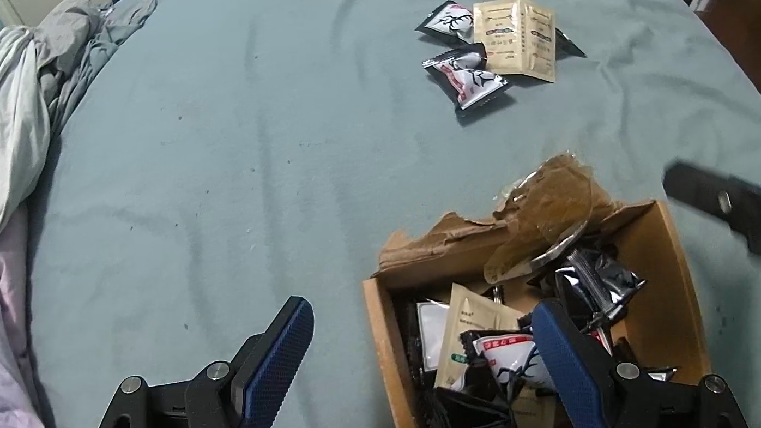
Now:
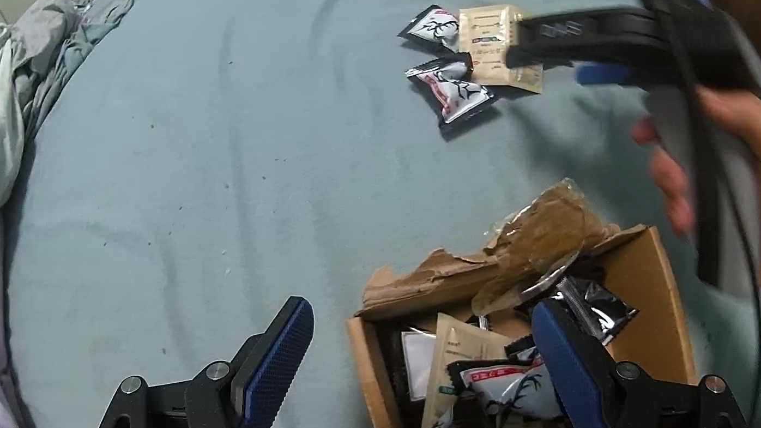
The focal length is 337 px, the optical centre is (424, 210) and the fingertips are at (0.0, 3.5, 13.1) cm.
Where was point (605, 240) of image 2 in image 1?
[614, 213]
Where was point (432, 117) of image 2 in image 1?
[449, 103]
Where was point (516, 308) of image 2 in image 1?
[529, 283]
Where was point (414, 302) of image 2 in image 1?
[428, 267]
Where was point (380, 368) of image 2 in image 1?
[396, 337]
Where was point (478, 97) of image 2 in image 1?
[492, 84]
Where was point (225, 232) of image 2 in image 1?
[251, 212]
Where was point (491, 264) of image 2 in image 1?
[501, 227]
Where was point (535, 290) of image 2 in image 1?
[545, 258]
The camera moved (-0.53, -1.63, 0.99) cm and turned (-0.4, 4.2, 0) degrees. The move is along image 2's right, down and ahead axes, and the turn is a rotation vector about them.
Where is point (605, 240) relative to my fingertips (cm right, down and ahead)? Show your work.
Match in image 1: (614, 213)
Lens distortion: too large to triangulate
Estimated depth ≈ 16.6 cm
Right of the camera ≈ 10.0 cm
Down from the camera ≈ 1.7 cm
Offset = (right, down, depth) - fingertips = (10.0, 1.7, 16.6) - (0.0, 3.5, 13.1) = (10.0, -1.8, 3.5) cm
Would the fingertips close on that exact spot? no
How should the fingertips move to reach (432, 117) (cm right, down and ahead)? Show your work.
Match in image 1: (449, 103)
Lens distortion: too large to triangulate
Estimated depth ≈ 26.7 cm
Right of the camera ≈ 0.7 cm
Down from the camera ≈ -7.6 cm
Offset = (right, down, depth) - fingertips = (0.7, -7.6, 26.7) - (0.0, 3.5, 13.1) = (0.7, -11.1, 13.6) cm
Would the fingertips close on that exact spot? no
